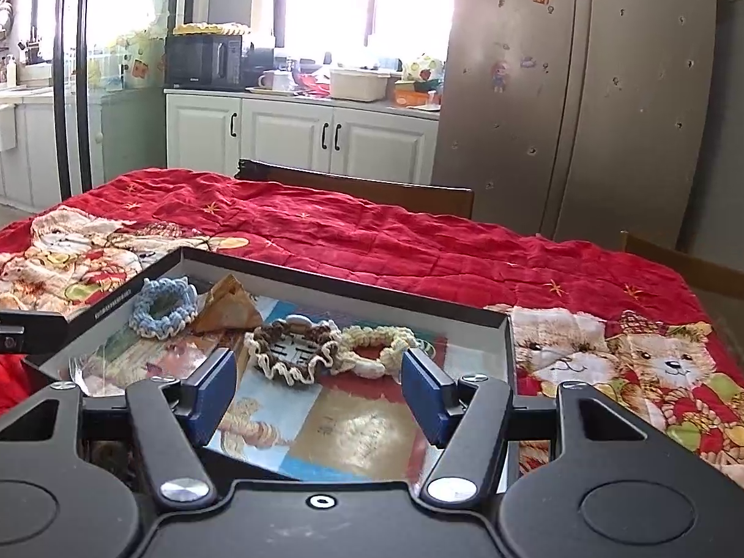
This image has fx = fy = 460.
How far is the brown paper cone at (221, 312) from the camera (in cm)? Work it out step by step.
Real size ≈ 5.8 cm
Edge pixels: (191, 331), (250, 296)
Apparent size = sqrt((250 - 191)^2 + (331 - 296)^2) = 69 px
Depth = focal length * real size / apparent size = 460 * 5.8 / 69 = 38.7 cm
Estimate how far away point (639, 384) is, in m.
0.326
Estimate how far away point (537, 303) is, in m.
0.450
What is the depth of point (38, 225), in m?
0.529
